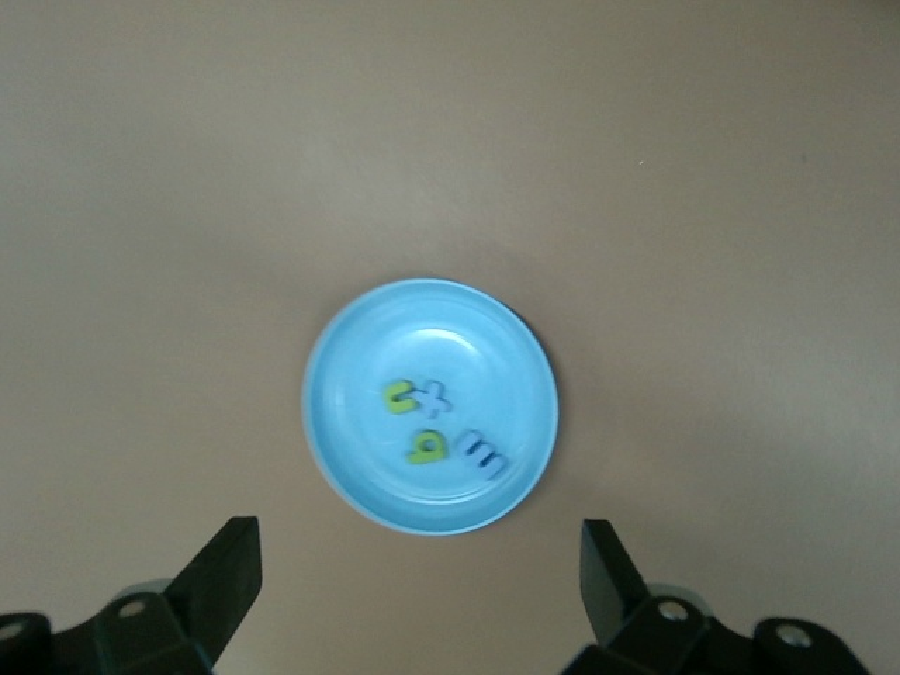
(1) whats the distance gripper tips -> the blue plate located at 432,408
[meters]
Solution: ~0.272 meters.
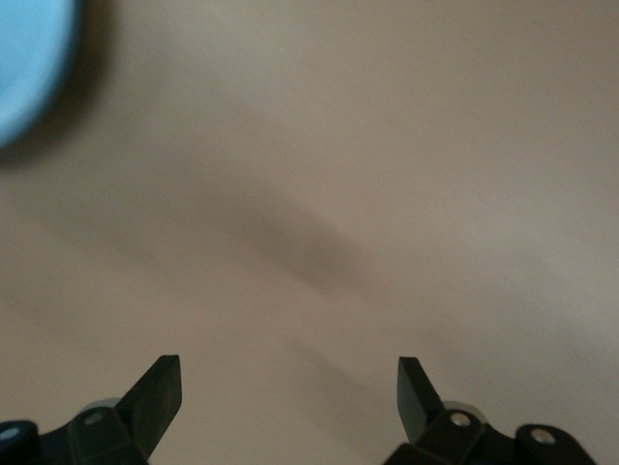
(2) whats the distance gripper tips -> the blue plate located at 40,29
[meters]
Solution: ~0.240 meters.
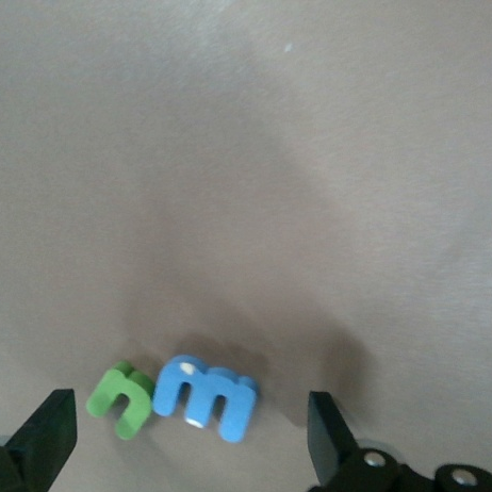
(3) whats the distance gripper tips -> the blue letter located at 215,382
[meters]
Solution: ~0.028 meters.
